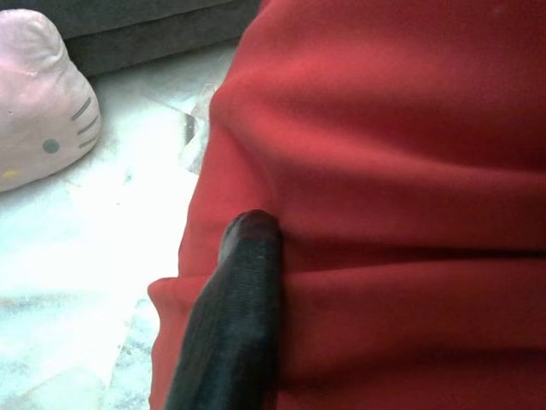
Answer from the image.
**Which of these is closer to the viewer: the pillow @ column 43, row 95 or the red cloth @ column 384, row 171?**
The red cloth.

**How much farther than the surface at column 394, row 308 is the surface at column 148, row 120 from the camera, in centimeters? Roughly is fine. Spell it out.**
Eighty-seven centimetres.

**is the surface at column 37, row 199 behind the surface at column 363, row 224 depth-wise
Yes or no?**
Yes.

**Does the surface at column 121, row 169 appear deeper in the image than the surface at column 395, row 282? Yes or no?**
Yes.

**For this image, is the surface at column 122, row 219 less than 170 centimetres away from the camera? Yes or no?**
Yes.

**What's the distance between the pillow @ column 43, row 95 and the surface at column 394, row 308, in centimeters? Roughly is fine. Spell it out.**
Eighty-one centimetres.

